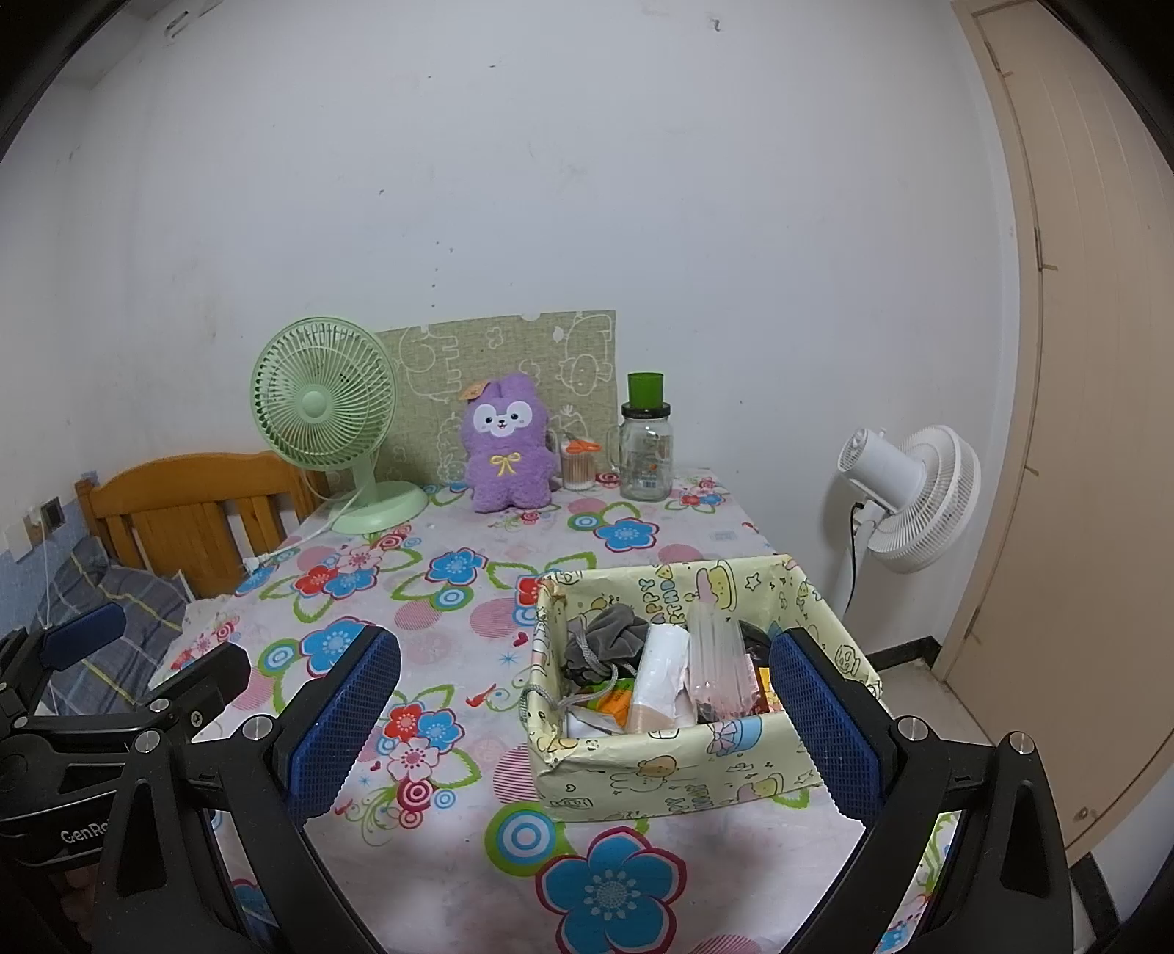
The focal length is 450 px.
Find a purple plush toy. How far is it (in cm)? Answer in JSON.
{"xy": [503, 432], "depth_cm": 66.3}
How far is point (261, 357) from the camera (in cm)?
46.8
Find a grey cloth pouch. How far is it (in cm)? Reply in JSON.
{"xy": [617, 634], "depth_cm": 28.7}
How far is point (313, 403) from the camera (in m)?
0.496
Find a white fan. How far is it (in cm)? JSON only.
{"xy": [919, 485], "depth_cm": 63.6}
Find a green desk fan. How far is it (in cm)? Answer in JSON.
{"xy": [323, 382], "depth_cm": 49.8}
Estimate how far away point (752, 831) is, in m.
0.213
